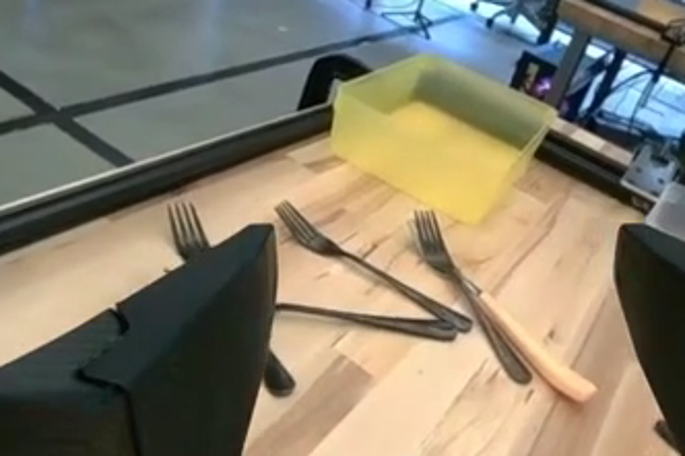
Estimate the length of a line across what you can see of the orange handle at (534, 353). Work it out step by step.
Actual size ~ 9.6 cm
Edges: (484, 310), (589, 400)
Size in the image = sqrt((589 - 484)**2 + (400 - 310)**2) = 138 px
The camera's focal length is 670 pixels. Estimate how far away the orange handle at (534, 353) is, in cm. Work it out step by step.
Distance = focal length * actual size / size in the image = 670 * 9.6 / 138 = 46.6 cm
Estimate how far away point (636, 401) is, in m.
0.48
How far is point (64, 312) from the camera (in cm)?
39.0
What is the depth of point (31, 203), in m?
0.44
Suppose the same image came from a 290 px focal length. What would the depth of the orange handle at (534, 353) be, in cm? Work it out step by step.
Distance = focal length * actual size / size in the image = 290 * 9.6 / 138 = 20.2 cm
